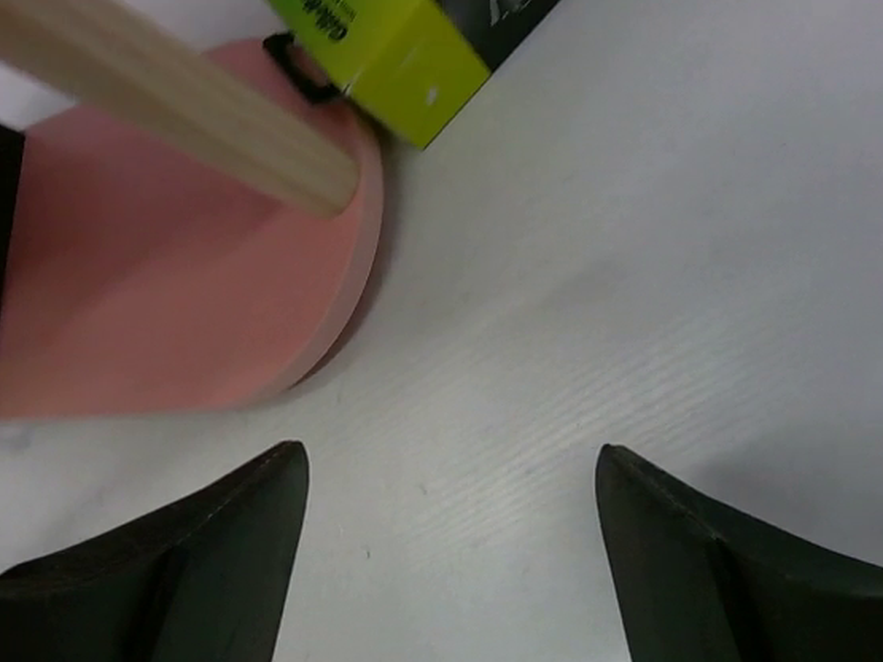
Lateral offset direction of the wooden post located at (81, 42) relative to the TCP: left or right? Left.
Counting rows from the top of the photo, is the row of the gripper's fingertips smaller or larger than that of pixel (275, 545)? Smaller.
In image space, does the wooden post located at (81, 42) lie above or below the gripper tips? Above.
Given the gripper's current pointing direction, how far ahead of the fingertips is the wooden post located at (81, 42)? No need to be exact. About 0.08m.
